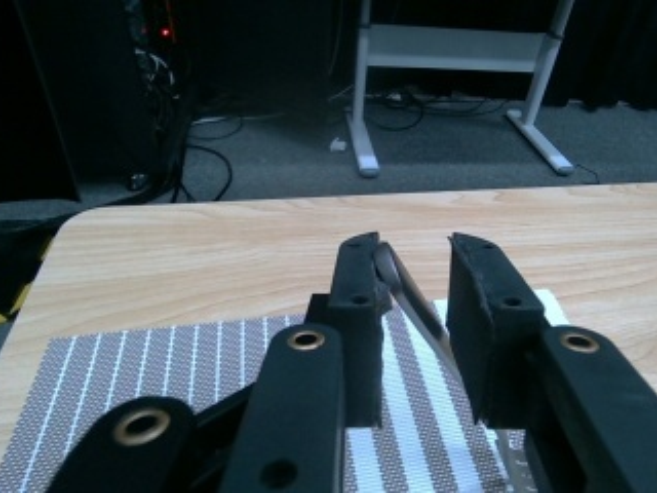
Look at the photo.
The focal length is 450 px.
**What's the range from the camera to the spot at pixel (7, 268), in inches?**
Roughly 43.9 inches

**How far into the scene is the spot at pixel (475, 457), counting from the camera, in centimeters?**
Roughly 20.8 centimeters

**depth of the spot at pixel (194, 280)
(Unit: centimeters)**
Roughly 29.1 centimeters

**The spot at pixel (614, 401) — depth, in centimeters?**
Roughly 5.2 centimeters

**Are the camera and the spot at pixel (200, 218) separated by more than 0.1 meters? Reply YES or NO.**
YES

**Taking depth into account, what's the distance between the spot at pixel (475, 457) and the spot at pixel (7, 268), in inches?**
Roughly 48.2 inches

